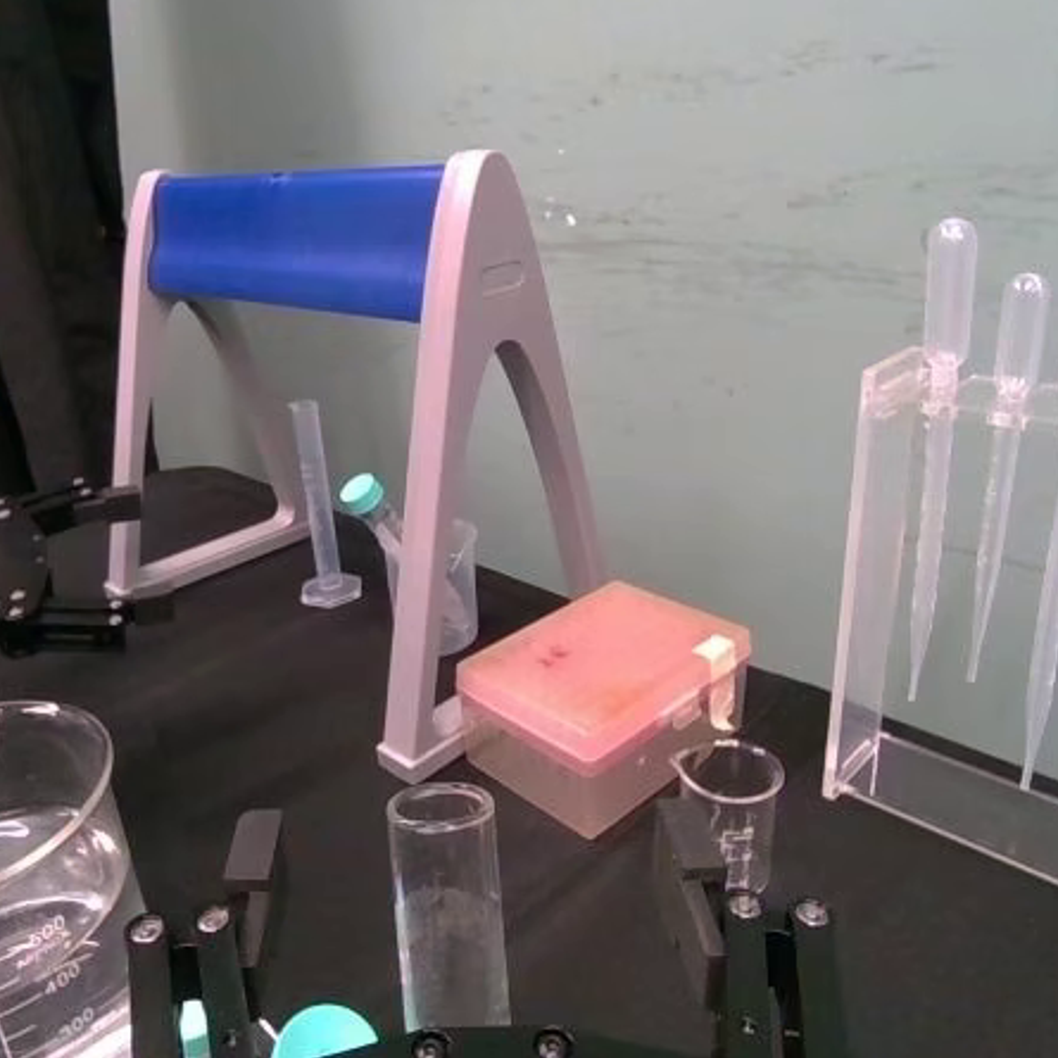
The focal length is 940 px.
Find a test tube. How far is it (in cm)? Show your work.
Pixel: (329, 588)
Edge pixels: (322, 439), (331, 608)
Span in the image = √((331 − 322)² + (608 − 439)²) = 169 px
True span ≈ 11.1 cm
Distance from the camera = focal length × true span / span in the image = 940 × 11.1 / 169 = 61.7 cm
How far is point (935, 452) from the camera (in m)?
0.352
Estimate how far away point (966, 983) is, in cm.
31.6
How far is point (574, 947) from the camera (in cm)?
34.8
